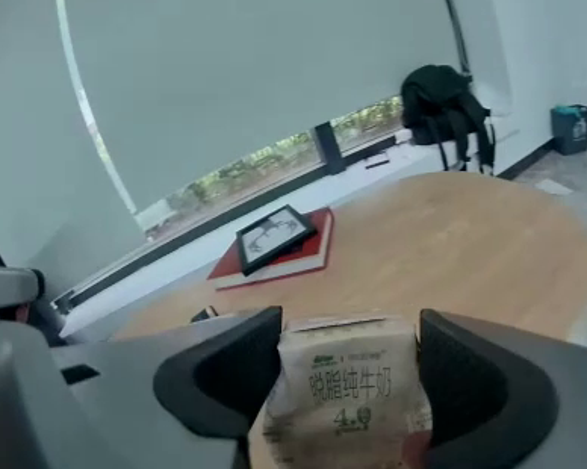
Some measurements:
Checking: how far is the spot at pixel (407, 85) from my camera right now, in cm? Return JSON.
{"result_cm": 75.3}

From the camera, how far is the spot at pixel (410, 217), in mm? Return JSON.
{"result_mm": 381}

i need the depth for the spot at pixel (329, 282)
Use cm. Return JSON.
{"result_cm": 35.4}

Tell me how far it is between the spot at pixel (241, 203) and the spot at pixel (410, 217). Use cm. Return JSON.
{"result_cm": 77.1}

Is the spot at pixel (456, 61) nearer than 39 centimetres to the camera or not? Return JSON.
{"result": false}

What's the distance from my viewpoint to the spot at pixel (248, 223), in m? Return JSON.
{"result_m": 0.919}

